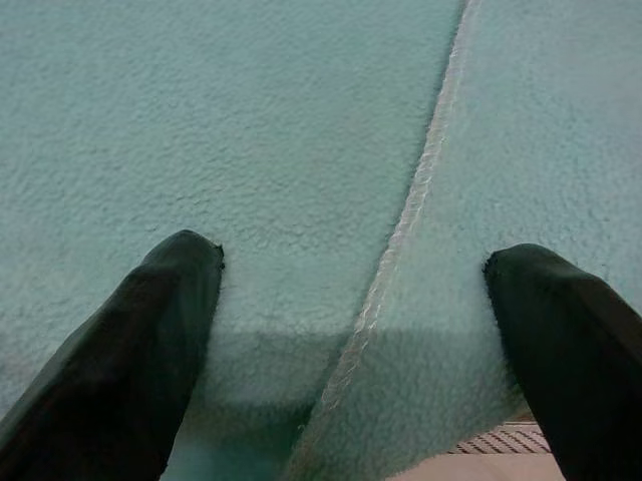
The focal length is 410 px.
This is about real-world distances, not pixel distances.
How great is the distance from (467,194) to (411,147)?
0.064 ft

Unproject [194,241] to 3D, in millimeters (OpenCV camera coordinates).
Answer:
(-26, 1, 86)

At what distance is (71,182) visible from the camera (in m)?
0.104

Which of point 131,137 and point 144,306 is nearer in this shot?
point 144,306

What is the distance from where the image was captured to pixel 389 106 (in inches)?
4.54

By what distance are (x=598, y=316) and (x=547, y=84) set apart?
0.268 feet

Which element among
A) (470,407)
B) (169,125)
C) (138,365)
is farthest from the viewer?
(169,125)

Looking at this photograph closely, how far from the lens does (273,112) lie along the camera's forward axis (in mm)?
114

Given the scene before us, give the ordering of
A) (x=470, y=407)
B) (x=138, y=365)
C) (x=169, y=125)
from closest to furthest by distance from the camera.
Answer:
(x=138, y=365) → (x=470, y=407) → (x=169, y=125)

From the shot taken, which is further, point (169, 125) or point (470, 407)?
point (169, 125)

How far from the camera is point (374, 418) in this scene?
8.9cm

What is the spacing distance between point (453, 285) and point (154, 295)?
67 millimetres

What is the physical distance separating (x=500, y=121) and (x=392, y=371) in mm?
76

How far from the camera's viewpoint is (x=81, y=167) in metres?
0.106

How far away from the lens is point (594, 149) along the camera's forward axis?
0.113 metres

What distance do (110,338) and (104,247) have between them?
48 millimetres

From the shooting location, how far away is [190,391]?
0.076 m

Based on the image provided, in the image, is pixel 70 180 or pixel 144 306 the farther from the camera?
pixel 70 180

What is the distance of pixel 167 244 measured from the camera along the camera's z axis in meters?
0.085

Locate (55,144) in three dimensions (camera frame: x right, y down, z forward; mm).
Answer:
(-69, -25, 107)

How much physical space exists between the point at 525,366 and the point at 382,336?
0.029m

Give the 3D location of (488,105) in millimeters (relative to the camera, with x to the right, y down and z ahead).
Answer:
(48, -38, 116)

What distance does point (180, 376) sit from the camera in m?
0.072
